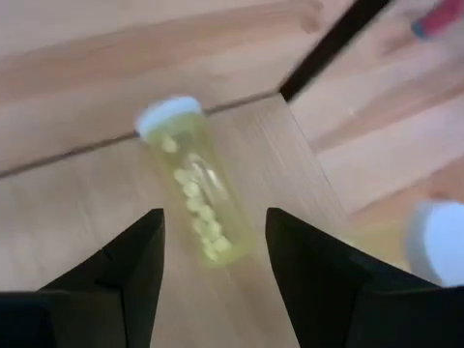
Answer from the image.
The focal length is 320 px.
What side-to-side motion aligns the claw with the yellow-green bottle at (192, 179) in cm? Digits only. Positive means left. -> 1.0
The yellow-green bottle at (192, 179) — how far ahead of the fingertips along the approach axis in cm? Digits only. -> 1.9
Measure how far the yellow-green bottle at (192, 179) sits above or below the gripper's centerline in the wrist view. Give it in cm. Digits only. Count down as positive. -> -0.9
